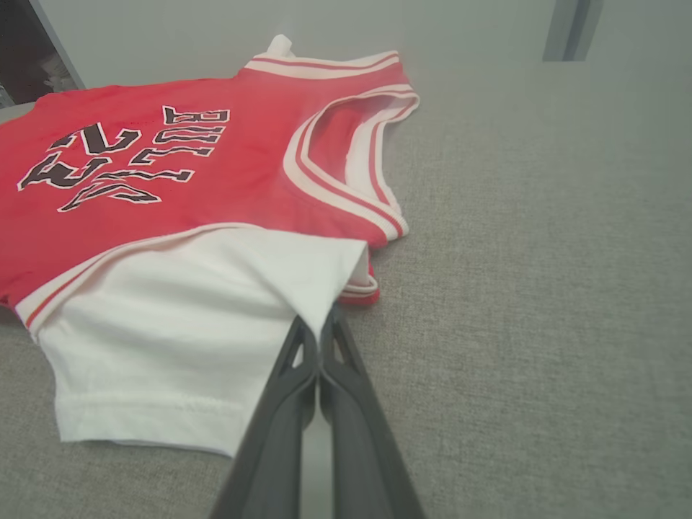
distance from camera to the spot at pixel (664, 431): 12 centimeters
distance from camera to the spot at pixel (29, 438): 13 centimeters
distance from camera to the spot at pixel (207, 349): 12 centimeters
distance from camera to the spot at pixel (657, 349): 14 centimeters
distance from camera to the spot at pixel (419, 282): 16 centimeters
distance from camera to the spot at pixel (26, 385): 14 centimeters
